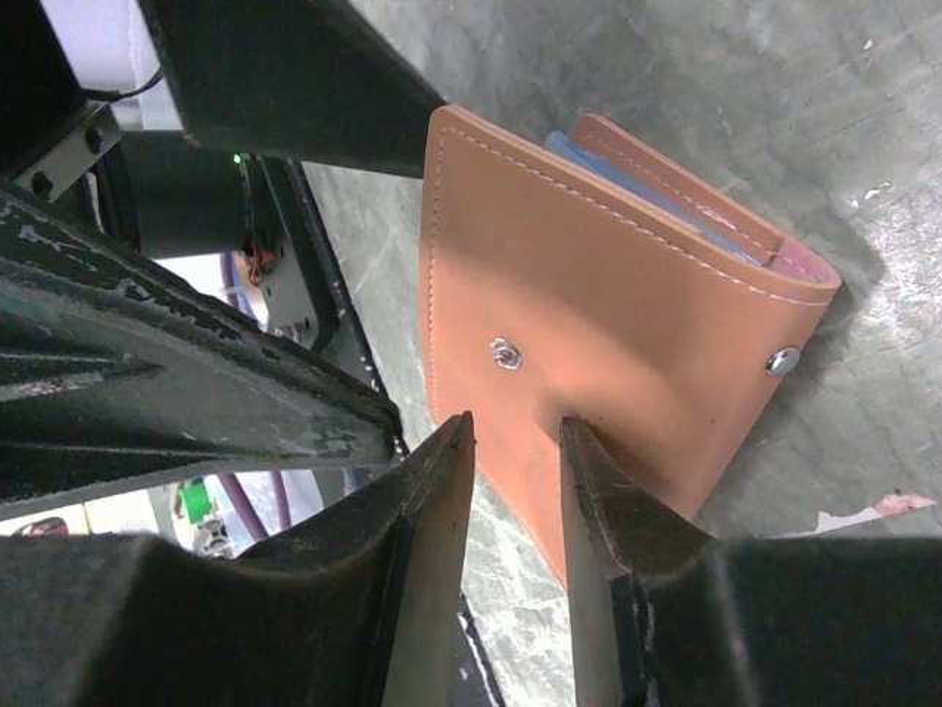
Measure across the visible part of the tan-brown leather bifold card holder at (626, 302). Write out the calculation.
Physical span: about 8.2 cm
Edges: (421, 246), (738, 448)
Apparent span = sqrt((738 - 421)^2 + (448 - 246)^2) = 376 px
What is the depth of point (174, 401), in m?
0.096
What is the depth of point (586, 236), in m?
0.119
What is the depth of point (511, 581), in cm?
22.3
